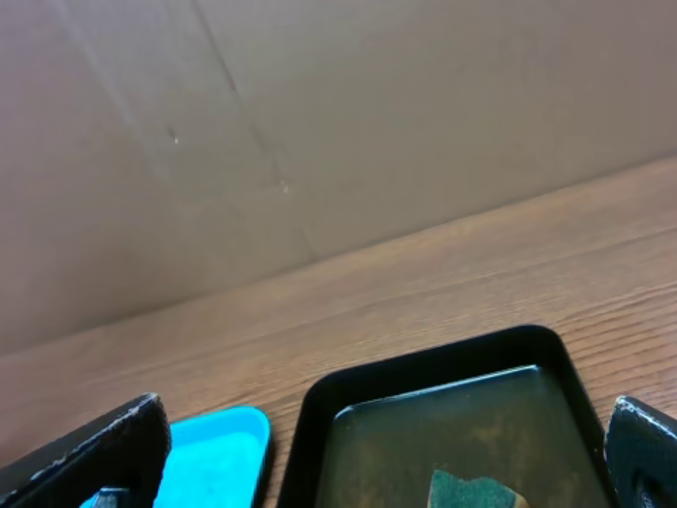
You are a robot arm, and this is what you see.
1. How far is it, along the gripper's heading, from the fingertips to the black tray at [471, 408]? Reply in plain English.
Roughly 17.8 cm.
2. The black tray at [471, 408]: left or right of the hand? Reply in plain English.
Right, that's it.
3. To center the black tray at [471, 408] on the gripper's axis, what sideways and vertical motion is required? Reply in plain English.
The gripper should go 6.0 cm right and 16.5 cm down.
